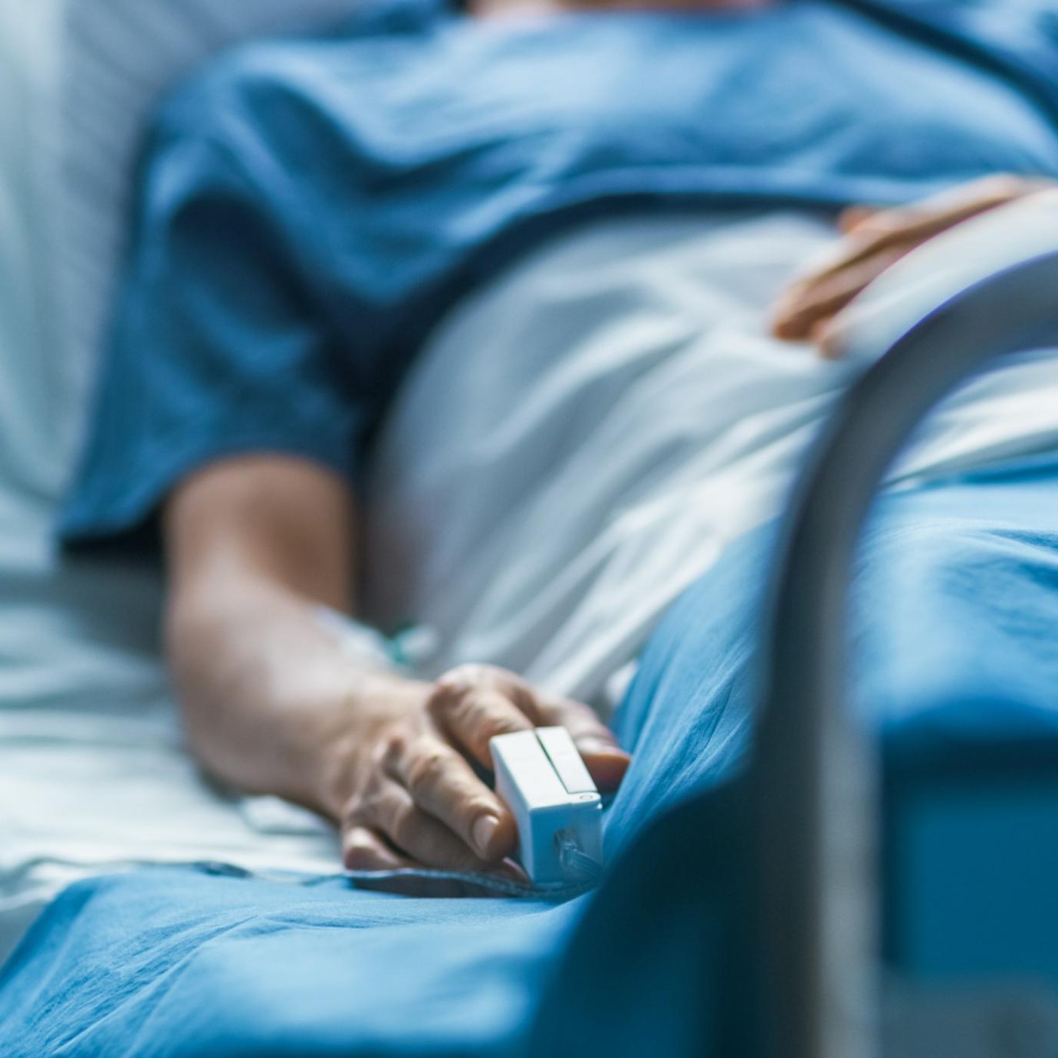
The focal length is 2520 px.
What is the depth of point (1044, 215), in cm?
100.8
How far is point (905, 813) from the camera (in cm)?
65.0
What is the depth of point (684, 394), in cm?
107.1
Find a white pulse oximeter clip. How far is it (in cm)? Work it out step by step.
Position in the image: (550, 803)
Opposite edges: (525, 731), (577, 882)
Size in pixels = √((577 - 525)² + (882 - 731)²) = 160 px
True size ≈ 5.0 cm
Depth = focal length × true size / size in pixels = 2520 × 5.0 / 160 = 78.8 cm
